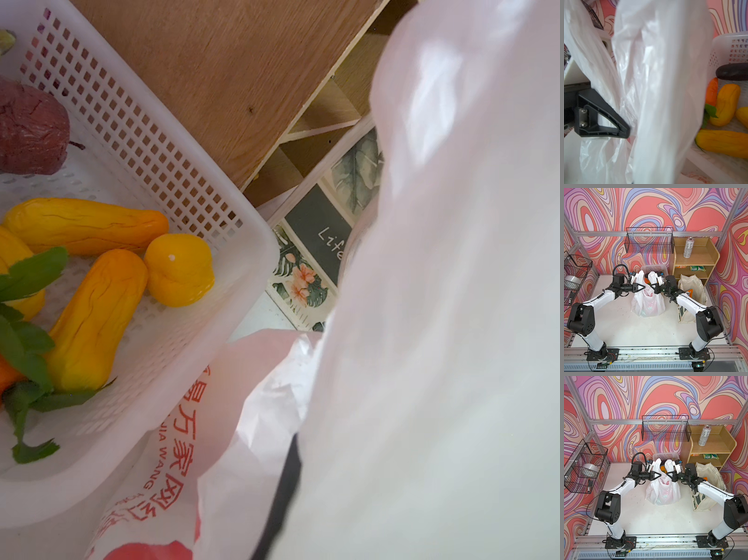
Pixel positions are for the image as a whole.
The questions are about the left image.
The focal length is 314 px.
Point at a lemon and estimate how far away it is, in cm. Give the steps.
Location: (179, 277)
Opposite edges: (175, 234), (183, 306)
Size in pixels = √((183 − 175)² + (306 − 234)²) = 72 px
Real size ≈ 6.3 cm
Distance from the camera = focal length × real size ÷ size in pixels = 314 × 6.3 ÷ 72 = 27.5 cm
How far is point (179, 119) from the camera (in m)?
0.32
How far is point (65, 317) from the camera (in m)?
0.22
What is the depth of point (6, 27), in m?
0.29
